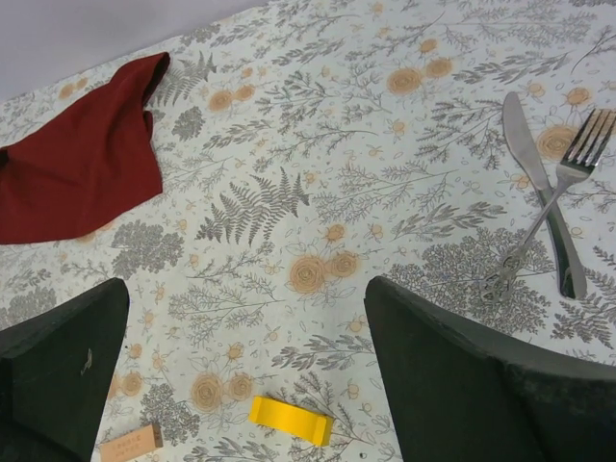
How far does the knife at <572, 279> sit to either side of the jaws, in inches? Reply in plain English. For the fingers to line up with the knife at <572, 279>, the hand should shift 11 in right.
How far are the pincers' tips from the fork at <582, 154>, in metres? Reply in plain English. Measured at the fingertips, my distance to the fork at <582, 154> is 0.41 m.
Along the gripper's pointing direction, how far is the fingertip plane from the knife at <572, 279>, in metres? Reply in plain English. The forward offset of the knife at <572, 279> from the gripper's fingertips along the gripper's axis is 0.12 m.
